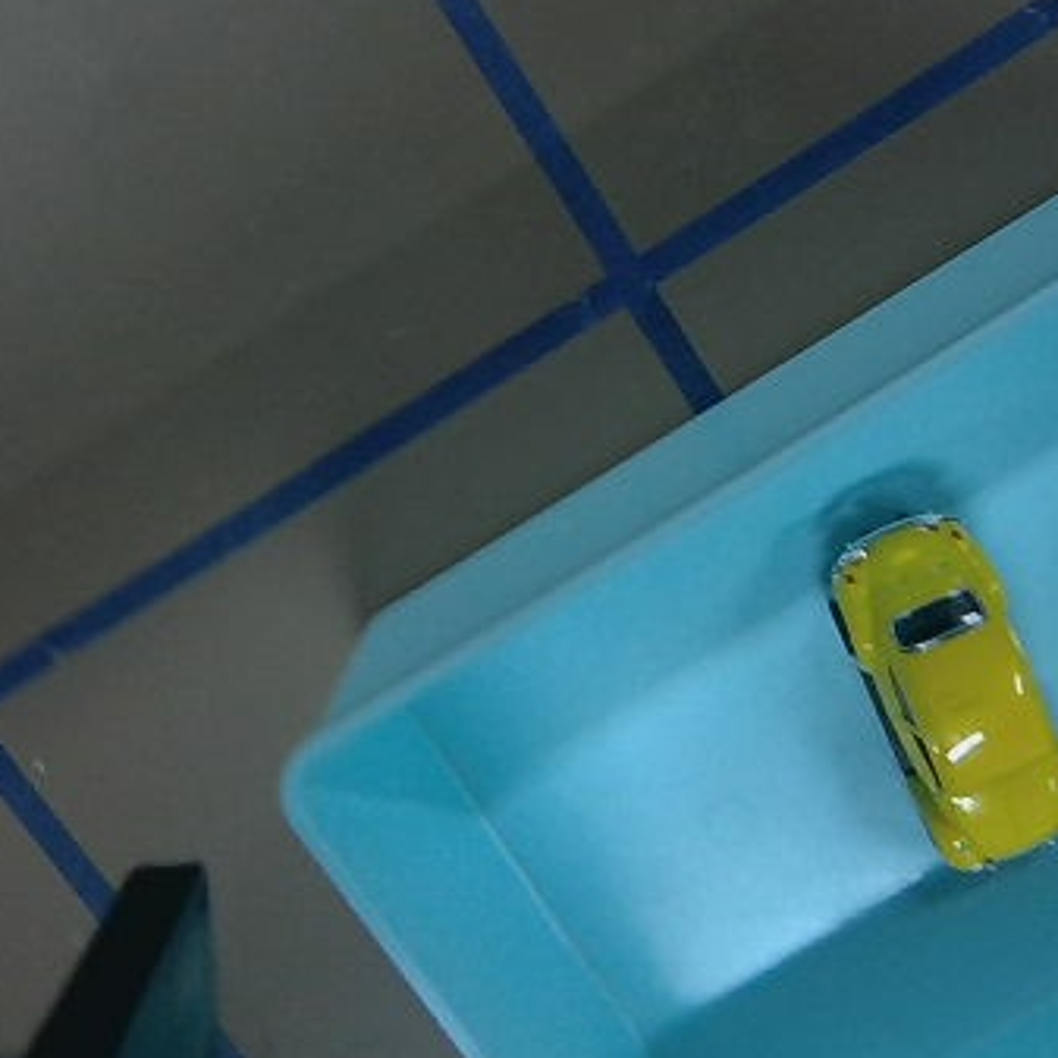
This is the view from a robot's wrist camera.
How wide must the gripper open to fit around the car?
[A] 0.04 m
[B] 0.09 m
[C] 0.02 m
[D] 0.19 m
A
